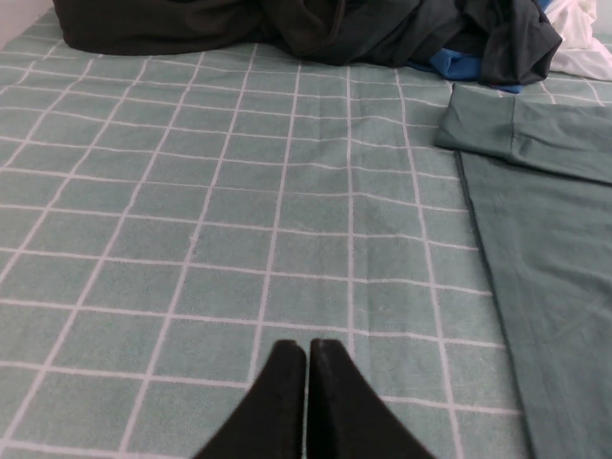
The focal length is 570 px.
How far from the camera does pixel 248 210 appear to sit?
1.229ft

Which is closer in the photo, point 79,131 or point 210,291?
point 210,291

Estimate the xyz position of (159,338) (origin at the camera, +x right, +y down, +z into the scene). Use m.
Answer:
(-0.074, 0.055, 0.287)

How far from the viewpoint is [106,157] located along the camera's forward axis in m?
0.412

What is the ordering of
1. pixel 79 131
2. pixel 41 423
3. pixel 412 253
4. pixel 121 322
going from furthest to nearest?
pixel 79 131
pixel 412 253
pixel 121 322
pixel 41 423

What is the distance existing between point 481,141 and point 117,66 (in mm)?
332

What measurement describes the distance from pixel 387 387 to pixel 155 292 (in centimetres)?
13.3

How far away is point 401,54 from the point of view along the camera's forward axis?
0.564 meters

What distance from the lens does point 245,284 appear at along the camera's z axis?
1.055 ft

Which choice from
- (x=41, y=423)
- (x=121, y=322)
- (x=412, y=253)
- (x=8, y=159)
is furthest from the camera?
(x=8, y=159)

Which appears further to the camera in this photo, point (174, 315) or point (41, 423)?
point (174, 315)

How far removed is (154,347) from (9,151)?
0.712 feet

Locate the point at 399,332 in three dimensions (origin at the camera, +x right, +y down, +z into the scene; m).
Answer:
(0.049, 0.054, 0.302)

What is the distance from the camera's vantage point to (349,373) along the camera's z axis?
0.322 feet

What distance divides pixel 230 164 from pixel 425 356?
204 mm

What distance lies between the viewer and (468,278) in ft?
1.116

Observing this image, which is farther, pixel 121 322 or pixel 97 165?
pixel 97 165

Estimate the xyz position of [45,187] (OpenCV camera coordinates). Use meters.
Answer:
(-0.171, -0.028, 0.377)

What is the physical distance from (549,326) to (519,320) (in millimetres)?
16

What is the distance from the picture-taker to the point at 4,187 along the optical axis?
37.4 cm

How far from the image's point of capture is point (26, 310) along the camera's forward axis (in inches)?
11.58

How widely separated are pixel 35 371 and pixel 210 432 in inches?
3.49

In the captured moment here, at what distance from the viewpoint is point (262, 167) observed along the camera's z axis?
41.7 cm
